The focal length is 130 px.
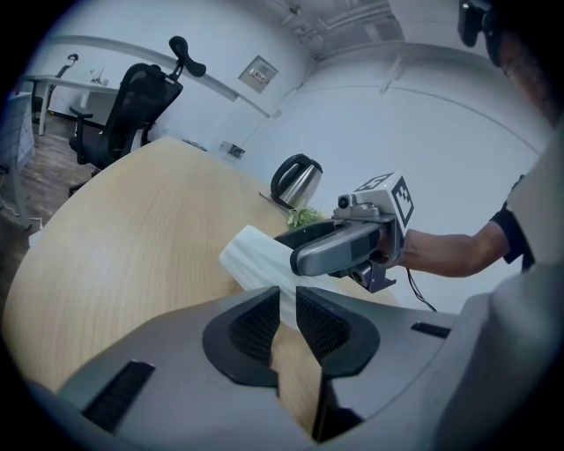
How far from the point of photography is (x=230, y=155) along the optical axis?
215.9 centimetres

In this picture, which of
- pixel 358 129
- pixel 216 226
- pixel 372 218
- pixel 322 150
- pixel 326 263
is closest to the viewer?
pixel 326 263

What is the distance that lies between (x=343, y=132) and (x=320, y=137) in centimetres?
24.2

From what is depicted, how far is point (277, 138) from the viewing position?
1.708 m

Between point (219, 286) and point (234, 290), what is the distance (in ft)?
0.058

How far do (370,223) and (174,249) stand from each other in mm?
223

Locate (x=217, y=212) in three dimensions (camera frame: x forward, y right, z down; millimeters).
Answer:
(231, -125, -24)

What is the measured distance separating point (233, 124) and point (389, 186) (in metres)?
2.587

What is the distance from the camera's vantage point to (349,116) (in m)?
0.944

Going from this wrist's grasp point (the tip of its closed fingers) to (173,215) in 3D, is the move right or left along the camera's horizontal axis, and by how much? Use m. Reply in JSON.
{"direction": "left", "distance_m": 0.166}

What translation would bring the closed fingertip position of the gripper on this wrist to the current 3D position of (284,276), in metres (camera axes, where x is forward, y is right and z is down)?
(0.004, -0.008, -0.008)

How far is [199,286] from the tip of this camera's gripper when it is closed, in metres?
0.095

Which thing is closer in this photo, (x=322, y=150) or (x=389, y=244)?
(x=389, y=244)

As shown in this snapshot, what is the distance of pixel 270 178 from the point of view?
1549 millimetres

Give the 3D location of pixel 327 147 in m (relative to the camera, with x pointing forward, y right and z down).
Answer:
(1.056, 0.382, -0.697)

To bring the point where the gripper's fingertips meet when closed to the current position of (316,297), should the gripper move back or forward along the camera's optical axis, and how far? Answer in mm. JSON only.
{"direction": "back", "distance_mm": 25}

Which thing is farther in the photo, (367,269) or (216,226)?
(216,226)

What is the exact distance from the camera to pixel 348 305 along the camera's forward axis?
6.7 cm

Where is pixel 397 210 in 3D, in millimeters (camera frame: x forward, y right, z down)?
(123, 128, -18)

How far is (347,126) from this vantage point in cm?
94.1

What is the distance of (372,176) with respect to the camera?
0.744 metres

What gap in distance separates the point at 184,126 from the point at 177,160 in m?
2.349

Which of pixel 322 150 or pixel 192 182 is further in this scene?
pixel 322 150

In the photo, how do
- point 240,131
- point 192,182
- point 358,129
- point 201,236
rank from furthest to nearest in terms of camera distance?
point 240,131
point 358,129
point 192,182
point 201,236

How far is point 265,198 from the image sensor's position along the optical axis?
0.473 metres

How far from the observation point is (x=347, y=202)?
0.589 feet

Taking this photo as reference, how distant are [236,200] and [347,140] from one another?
1088mm
